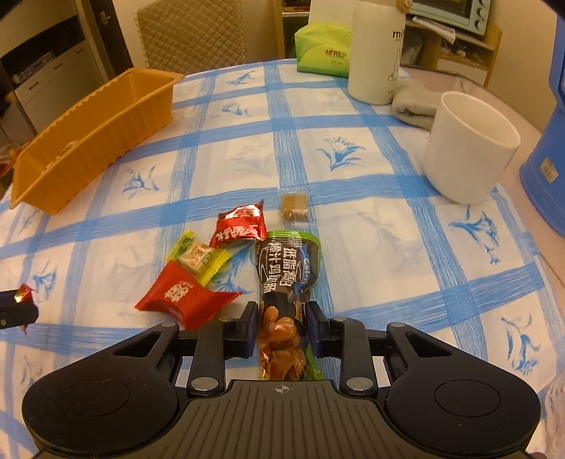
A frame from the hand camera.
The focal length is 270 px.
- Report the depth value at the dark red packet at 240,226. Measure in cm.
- About 19.5 cm.
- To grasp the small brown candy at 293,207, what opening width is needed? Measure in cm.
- About 2.2 cm.
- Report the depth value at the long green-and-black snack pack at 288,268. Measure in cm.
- About 15.0 cm.
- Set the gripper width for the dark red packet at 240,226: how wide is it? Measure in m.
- About 0.039 m.
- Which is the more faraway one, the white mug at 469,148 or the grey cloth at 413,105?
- The grey cloth.
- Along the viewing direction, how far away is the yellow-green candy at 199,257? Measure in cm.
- About 18.9 cm.
